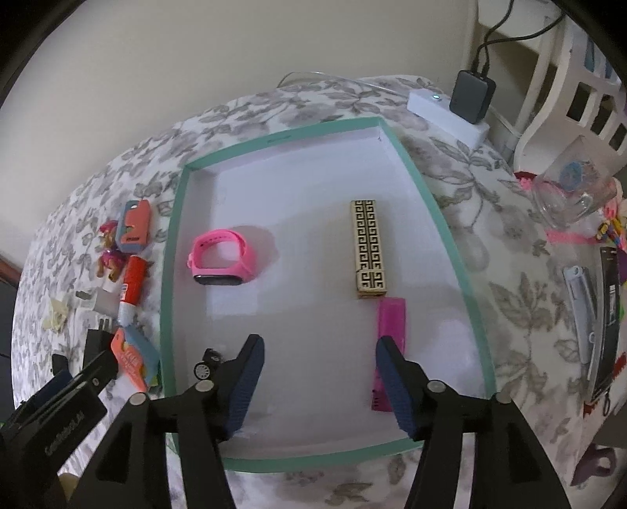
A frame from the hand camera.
- Find the distance between the surface at x=361, y=152 and the camera. Roughly is fine.
- Roughly 23 cm from the viewpoint.
- Tell me how far into the scene the tray at x=169, y=274 sits, measured from the camera. Roughly is fine.
- I'd estimate 18 cm.
- how far away is the surface at x=490, y=395 from the camera in this shot
Roughly is fine.
- Estimated at 12 cm.
- What is the depth value of the surface at x=264, y=268? Roughly is fine.
- Roughly 20 cm from the viewpoint.
- Is the distance from the camera to the surface at x=478, y=372 greater than the distance to the surface at x=196, y=145?
- no
- Is the surface at x=375, y=434 less than 9.1 cm away from where the picture was taken?
- no
- Say the depth of the surface at x=316, y=461. Roughly is fine.
- 12 cm or so.
